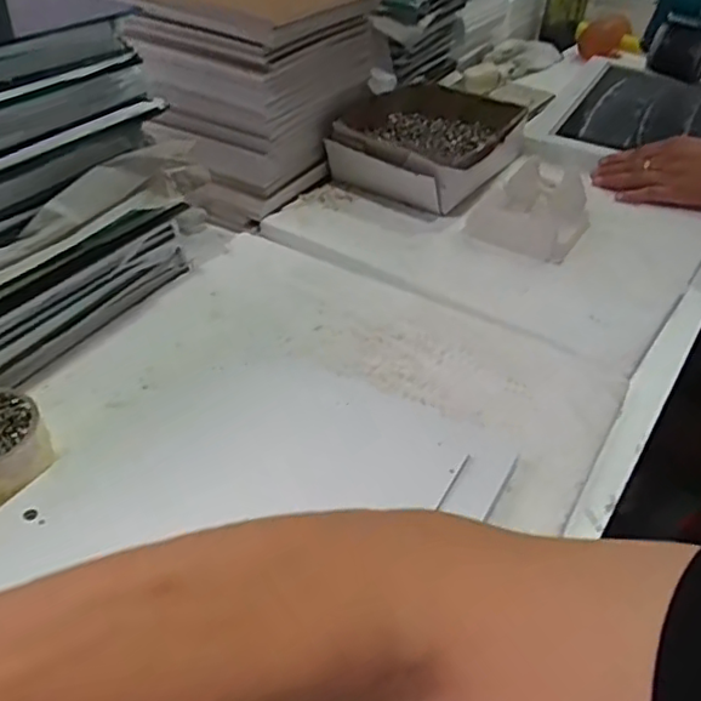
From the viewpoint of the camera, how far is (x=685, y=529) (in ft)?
5.330

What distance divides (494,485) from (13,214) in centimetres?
37.9

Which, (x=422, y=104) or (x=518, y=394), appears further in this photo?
(x=422, y=104)

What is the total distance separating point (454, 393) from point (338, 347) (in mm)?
107

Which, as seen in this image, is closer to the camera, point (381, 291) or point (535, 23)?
point (381, 291)

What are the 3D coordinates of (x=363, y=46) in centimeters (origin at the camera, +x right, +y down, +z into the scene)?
(1.4, -34.3, 83.2)

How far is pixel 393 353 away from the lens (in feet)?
2.031

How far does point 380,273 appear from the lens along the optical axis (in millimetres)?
745

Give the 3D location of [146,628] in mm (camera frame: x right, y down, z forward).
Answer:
(-56, 76, 201)

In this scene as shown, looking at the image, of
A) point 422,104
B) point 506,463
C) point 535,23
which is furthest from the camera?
point 535,23

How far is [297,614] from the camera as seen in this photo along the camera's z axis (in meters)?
0.212

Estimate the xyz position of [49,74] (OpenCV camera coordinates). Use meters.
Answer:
(-0.209, -0.191, 0.511)

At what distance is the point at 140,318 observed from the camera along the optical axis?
63.9 centimetres

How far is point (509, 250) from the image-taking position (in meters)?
0.766

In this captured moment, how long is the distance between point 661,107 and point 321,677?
44.52 inches

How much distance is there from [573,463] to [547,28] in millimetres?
1319

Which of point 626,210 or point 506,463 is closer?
point 506,463

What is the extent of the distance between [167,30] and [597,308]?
50.0 centimetres

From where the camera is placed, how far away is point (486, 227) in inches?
30.47

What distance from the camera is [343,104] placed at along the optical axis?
2.841 feet

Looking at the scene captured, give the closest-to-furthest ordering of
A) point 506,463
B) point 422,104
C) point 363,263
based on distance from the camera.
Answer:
point 506,463 < point 363,263 < point 422,104

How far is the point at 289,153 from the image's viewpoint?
78.4 centimetres

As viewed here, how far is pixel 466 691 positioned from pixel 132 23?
726 millimetres
